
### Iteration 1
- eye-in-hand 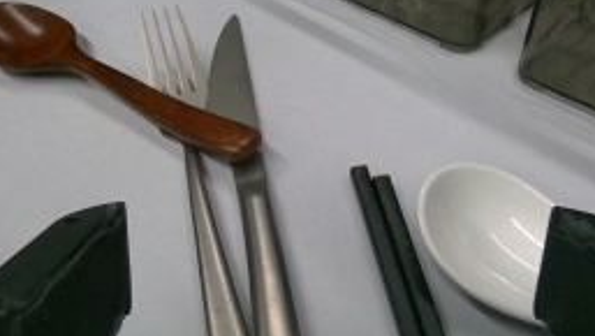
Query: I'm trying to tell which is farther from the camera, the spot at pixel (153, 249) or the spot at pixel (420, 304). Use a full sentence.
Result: Of the two, the spot at pixel (153, 249) and the spot at pixel (420, 304), the farther is the spot at pixel (153, 249).
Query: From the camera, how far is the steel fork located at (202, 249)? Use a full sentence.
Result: The steel fork located at (202, 249) lies at roughly 159 millimeters from the camera.
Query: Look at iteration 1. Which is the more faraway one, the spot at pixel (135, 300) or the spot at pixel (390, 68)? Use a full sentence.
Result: Of the spot at pixel (135, 300) and the spot at pixel (390, 68), the one with the larger depth is the spot at pixel (390, 68).

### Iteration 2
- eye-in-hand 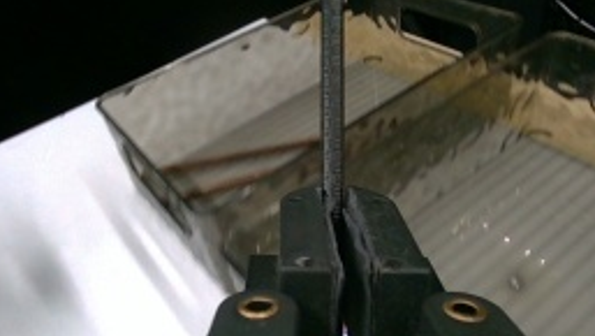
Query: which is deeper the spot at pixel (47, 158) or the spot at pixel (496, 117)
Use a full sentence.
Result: Given the spot at pixel (47, 158) and the spot at pixel (496, 117), the farther one from the lens is the spot at pixel (47, 158).
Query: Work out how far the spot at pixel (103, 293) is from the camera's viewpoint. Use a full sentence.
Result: The spot at pixel (103, 293) is at a depth of 312 millimeters.
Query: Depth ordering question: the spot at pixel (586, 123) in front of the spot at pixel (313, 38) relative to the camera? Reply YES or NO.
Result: YES

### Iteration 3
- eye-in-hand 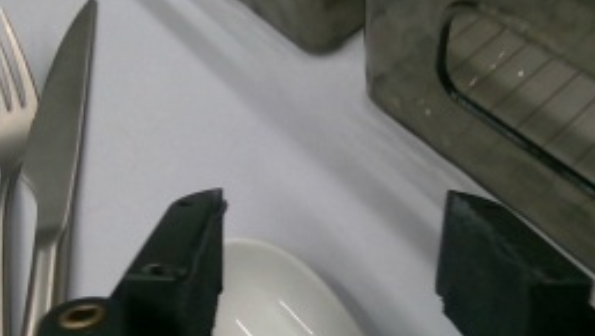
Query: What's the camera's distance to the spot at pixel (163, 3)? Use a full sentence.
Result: As far as I can tell, the spot at pixel (163, 3) is 221 millimeters from the camera.
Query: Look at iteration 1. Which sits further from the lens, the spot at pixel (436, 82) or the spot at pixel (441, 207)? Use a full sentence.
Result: Comparing how far the spot at pixel (441, 207) and the spot at pixel (436, 82) are from the camera, the farther is the spot at pixel (436, 82).
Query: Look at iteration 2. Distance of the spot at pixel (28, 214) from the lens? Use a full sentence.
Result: From the lens, the spot at pixel (28, 214) is about 384 millimeters away.
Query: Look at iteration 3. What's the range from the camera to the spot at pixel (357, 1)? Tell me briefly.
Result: The depth of the spot at pixel (357, 1) is 183 millimeters.
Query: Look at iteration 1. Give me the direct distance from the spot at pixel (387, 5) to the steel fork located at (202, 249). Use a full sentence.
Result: The real-world distance between the spot at pixel (387, 5) and the steel fork located at (202, 249) is approximately 146 millimeters.
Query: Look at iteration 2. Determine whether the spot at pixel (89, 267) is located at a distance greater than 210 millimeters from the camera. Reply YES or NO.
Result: YES
